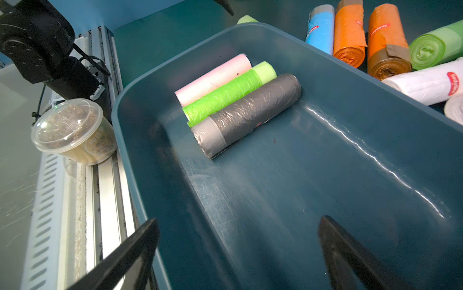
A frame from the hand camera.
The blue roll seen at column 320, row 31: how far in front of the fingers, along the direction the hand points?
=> About 27 cm.
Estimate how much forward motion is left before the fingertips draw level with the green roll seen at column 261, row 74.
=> About 20 cm.
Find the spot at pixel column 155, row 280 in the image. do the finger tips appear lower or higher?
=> Higher.
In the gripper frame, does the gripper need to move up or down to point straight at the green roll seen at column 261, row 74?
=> Up.
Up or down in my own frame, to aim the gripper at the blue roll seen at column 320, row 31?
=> Up.
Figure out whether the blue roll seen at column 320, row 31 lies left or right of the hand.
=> Right.
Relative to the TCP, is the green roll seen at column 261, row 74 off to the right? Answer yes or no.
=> Yes.
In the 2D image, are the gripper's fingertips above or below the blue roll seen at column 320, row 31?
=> Below.
